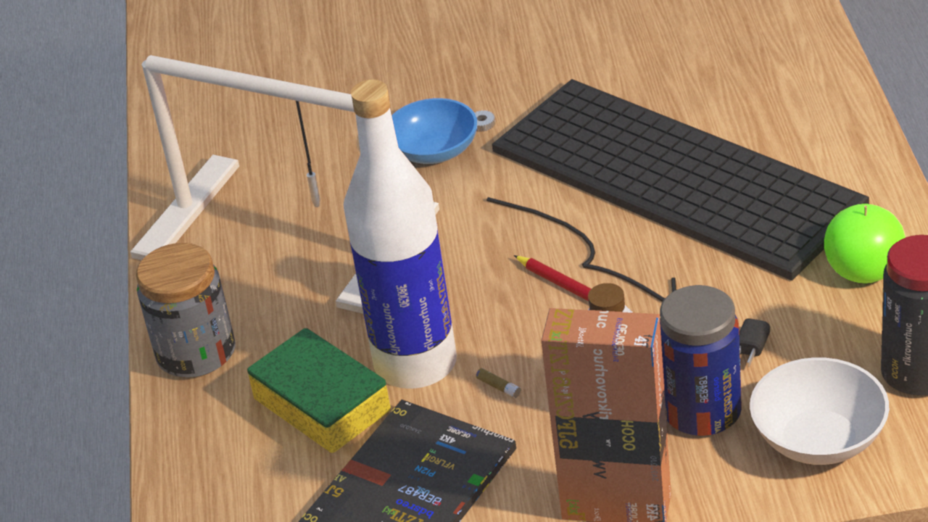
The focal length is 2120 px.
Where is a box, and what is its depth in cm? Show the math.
Pixel: (607, 415)
Opposite edges: (550, 418), (665, 411)
Size in pixels = sqrt((665 - 550)^2 + (418 - 411)^2) = 115 px
Real size: about 9.0 cm
Depth = focal length * real size / size in pixels = 2120 * 9.0 / 115 = 165.9 cm
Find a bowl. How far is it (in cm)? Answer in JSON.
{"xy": [434, 130], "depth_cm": 216.7}
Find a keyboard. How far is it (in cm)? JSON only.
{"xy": [680, 177], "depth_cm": 204.5}
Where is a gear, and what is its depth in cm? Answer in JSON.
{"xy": [485, 120], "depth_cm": 216.3}
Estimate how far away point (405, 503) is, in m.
1.77
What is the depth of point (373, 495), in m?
1.78
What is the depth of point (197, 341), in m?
1.90
